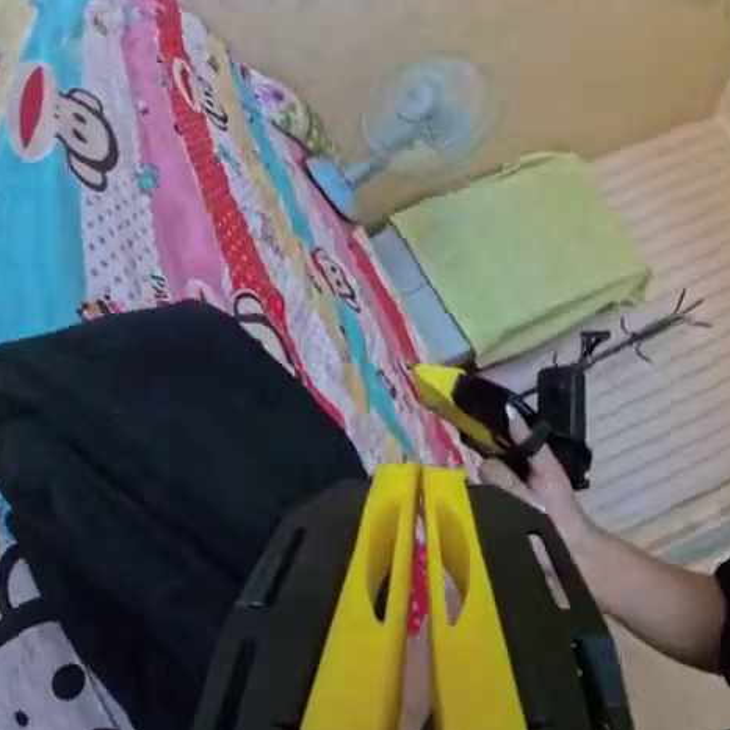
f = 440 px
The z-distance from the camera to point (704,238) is 2.48 m.
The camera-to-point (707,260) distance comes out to 2.44 m.
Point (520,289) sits 2.36 m from the camera.
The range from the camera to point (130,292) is 0.45 m.
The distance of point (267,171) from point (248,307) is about 0.59 m.
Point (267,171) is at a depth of 1.09 m.
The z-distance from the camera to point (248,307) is 0.66 m.
